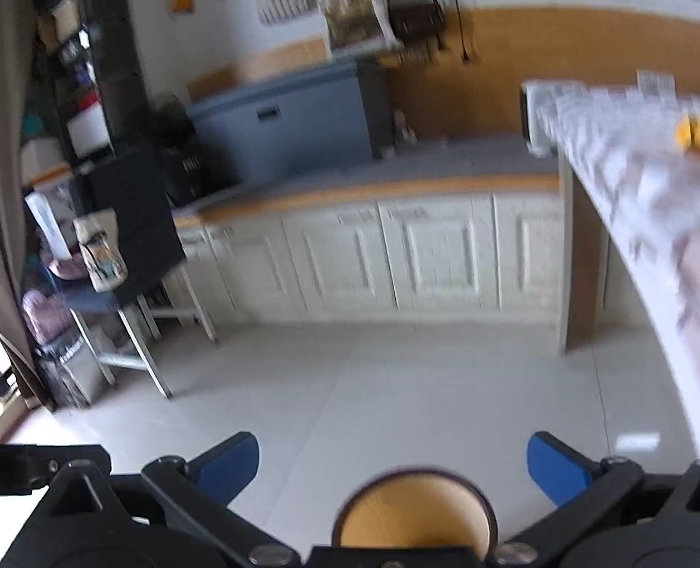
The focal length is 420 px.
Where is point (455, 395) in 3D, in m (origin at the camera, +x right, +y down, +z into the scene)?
(0.289, 0.304, 1.089)

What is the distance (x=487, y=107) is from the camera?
4.925 ft

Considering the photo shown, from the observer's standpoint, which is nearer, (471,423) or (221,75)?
(471,423)

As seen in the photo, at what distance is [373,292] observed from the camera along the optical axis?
1.438 m

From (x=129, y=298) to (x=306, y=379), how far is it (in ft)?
2.109

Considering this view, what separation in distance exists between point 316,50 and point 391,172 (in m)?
0.807

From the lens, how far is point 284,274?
152.8 cm

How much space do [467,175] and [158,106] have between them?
53.51 inches

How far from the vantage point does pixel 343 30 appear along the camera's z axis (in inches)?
56.58

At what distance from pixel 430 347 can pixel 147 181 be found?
1.108 meters

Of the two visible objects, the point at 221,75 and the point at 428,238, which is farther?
the point at 221,75

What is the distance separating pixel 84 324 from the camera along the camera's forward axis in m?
1.417

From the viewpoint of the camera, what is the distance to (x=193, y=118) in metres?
1.534

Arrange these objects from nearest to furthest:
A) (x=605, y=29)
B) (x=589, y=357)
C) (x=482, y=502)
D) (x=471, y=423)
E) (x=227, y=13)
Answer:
(x=482, y=502) < (x=471, y=423) < (x=589, y=357) < (x=605, y=29) < (x=227, y=13)

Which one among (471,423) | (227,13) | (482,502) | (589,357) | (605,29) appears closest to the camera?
(482,502)

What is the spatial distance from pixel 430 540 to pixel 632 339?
902 millimetres

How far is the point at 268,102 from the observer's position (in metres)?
1.410

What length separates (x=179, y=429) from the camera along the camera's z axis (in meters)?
1.228

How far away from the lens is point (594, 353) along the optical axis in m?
1.079

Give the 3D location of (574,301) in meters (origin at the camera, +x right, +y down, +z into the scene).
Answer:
(0.645, 0.039, 1.081)

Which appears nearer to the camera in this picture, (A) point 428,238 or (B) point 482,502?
(B) point 482,502

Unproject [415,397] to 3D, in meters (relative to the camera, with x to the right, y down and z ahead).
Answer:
(0.180, 0.315, 1.121)

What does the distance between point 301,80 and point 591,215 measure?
1.034 m
